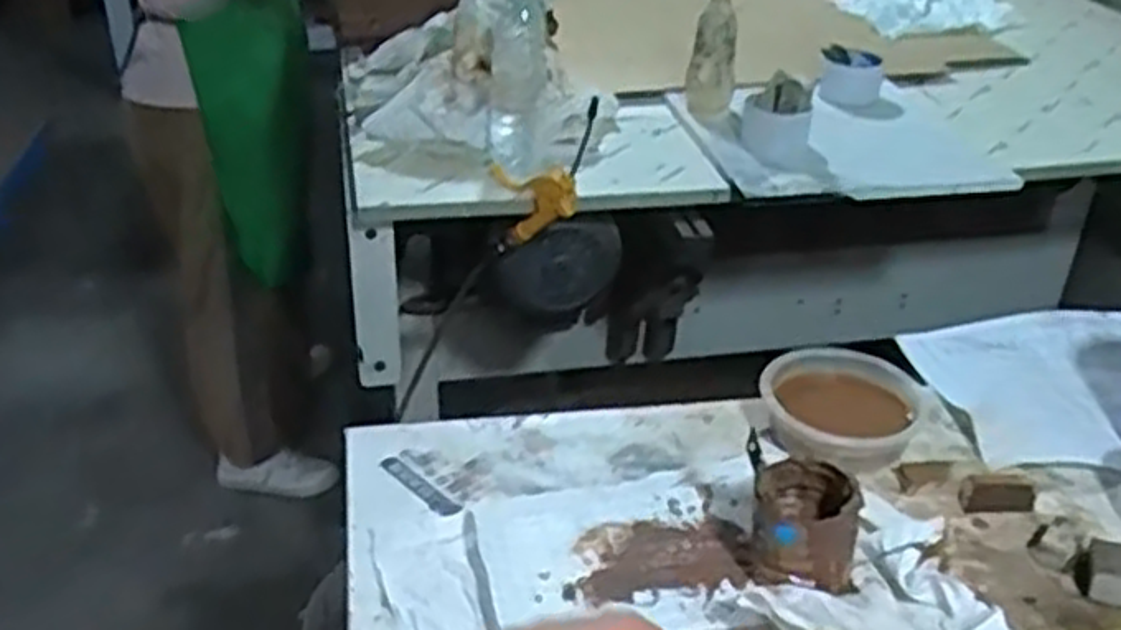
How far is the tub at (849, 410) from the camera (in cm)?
86.0
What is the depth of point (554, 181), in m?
1.167
